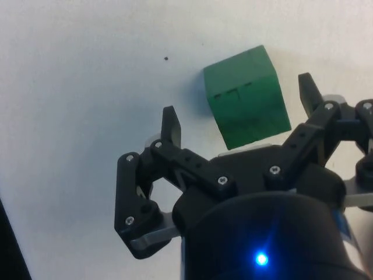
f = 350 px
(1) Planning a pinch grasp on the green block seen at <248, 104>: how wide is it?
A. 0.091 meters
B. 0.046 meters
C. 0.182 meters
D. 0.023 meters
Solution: B. 0.046 meters
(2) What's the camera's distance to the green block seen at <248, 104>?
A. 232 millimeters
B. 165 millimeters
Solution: A. 232 millimeters
